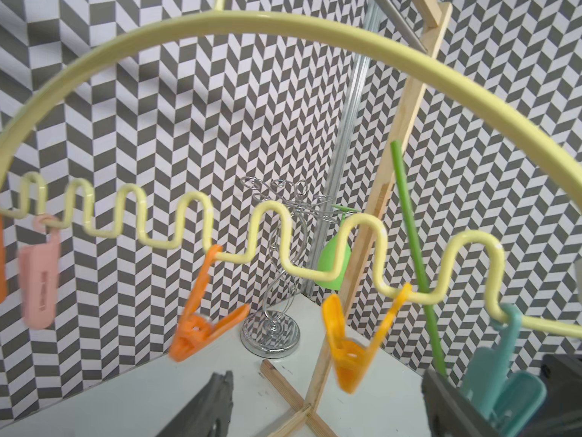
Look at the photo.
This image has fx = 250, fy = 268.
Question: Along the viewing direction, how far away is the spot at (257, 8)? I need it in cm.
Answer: 44.4

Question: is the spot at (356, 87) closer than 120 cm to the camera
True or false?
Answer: true

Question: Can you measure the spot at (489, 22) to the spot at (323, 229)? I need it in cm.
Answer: 58.5

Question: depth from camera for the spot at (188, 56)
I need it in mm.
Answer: 398

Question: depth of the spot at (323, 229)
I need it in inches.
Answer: 31.0

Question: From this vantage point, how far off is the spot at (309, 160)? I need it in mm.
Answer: 675

